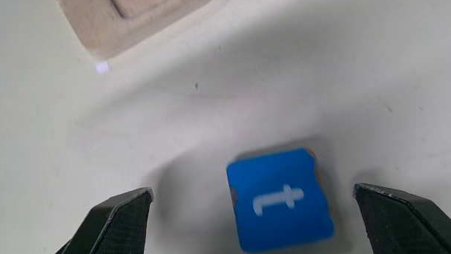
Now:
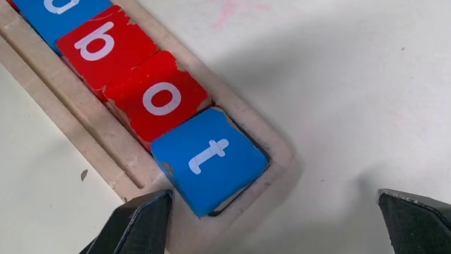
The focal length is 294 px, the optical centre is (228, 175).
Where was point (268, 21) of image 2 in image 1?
out of view
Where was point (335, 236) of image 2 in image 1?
[291, 49]
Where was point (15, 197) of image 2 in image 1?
[17, 9]
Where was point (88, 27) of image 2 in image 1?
out of view
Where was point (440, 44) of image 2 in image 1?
out of view
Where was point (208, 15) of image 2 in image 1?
out of view
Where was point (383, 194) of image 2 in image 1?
on the gripper
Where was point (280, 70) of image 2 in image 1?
out of view
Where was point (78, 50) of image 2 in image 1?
out of view
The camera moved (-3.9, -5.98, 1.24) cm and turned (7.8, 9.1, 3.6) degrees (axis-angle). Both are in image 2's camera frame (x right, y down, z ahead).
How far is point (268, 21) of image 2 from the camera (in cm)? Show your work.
Same point in image 1: out of view, so can't triangulate
Depth by eye ≈ 14.2 cm
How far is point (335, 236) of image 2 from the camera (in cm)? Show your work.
Same point in image 1: (291, 49)
Lens distortion: small
Without the rotation = (291, 49) rotated by (-7.8, -9.1, -3.6) degrees = (235, 94)
Shift in y = 94 - 236 = -142 px
Pixels from centre = 94 - 175 = -81 px
Depth = (focal length · move down - pixels from centre · move ahead) / shift = (294 · (-5.98) - (-81) · 1.24) / (-142) = (-1758.12 - (-100.44)) / (-142) = -1657.68 / (-142) = 11.7 cm
